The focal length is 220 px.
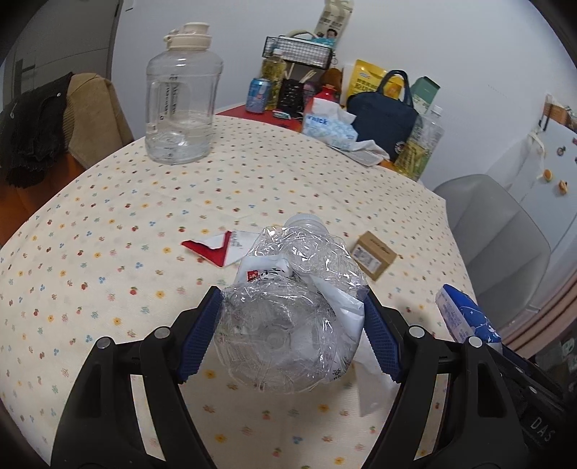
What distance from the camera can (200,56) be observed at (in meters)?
0.223

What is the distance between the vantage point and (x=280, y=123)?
0.604m

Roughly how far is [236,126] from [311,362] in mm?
525

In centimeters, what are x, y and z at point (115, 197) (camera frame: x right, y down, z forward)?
(-22.5, -4.4, 22.3)

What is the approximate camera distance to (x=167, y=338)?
65mm

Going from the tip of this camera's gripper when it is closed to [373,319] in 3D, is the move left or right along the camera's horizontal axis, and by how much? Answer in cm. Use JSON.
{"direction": "right", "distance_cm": 3.9}

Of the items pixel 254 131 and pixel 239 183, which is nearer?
pixel 239 183

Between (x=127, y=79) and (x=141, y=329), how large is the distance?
1581mm

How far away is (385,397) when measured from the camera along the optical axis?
138mm

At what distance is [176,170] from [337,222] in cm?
24.9

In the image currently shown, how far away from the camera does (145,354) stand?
0.182 feet

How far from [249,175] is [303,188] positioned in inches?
3.40

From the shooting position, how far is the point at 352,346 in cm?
9.6

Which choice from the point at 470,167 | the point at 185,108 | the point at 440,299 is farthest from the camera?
the point at 470,167

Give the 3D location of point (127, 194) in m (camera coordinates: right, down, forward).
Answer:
(-0.211, -0.048, 0.234)

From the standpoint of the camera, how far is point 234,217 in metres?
0.255

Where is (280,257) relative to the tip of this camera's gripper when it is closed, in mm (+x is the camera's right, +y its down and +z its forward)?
(-4, -21, -16)

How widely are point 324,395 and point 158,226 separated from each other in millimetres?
229

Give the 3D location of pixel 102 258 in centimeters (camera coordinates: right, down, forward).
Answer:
(-18.4, 2.8, 16.1)

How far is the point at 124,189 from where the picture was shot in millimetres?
238

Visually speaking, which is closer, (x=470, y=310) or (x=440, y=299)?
(x=470, y=310)

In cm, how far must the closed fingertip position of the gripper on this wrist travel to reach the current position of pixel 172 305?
10.3

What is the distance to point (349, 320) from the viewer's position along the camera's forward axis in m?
0.096

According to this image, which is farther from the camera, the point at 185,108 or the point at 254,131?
the point at 254,131

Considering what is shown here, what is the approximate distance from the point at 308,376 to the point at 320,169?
371mm

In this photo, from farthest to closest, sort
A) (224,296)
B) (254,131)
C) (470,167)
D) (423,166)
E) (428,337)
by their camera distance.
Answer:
1. (470,167)
2. (423,166)
3. (254,131)
4. (224,296)
5. (428,337)

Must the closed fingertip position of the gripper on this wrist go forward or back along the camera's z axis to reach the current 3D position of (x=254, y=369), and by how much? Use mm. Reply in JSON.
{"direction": "back", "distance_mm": 34}
